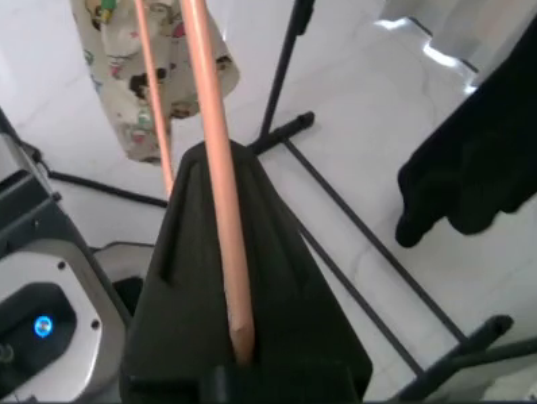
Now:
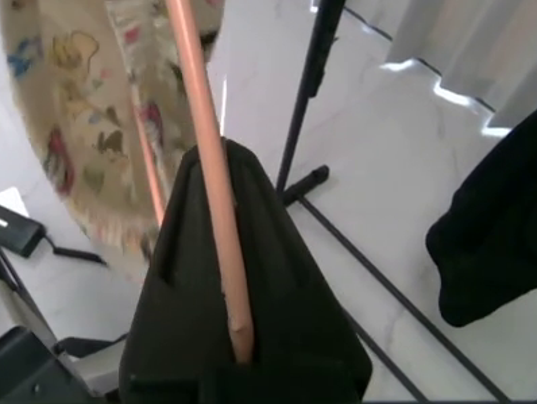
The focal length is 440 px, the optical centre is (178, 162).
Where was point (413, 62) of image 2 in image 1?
[406, 21]
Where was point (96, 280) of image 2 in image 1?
[91, 201]
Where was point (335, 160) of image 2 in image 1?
[321, 108]
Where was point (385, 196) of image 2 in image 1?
[365, 144]
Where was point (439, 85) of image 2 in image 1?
[428, 45]
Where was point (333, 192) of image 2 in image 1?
[317, 137]
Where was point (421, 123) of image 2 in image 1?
[407, 80]
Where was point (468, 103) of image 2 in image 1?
[454, 64]
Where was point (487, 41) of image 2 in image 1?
[477, 2]
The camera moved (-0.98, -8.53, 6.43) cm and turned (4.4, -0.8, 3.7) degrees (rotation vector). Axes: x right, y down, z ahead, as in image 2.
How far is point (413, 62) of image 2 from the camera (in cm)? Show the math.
Match in image 1: (406, 21)
Lens distortion: small
Without the rotation = (406, 21) rotated by (-4.4, 0.8, -3.7) degrees = (400, 42)
Shift in y = 42 − 62 = -20 px
Pixels from centre = 42 − 162 = -120 px
Depth = (focal length × move down − pixels from centre × move ahead) / shift = (440 × (-8.53) − (-120) × 6.43) / (-20) = (-3753.2 − (-771.6)) / (-20) = -2981.6 / (-20) = 149.1 cm
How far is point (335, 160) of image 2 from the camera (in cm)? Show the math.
Match in image 1: (321, 108)
Lens distortion: small
Without the rotation = (321, 108) rotated by (-4.4, 0.8, -3.7) degrees = (324, 133)
Shift in y = 133 − 160 = -27 px
Pixels from centre = 133 − 162 = -29 px
Depth = (focal length × move down − pixels from centre × move ahead) / shift = (440 × (-8.53) − (-29) × 6.43) / (-27) = (-3753.2 − (-186.47)) / (-27) = -3566.73 / (-27) = 132.1 cm
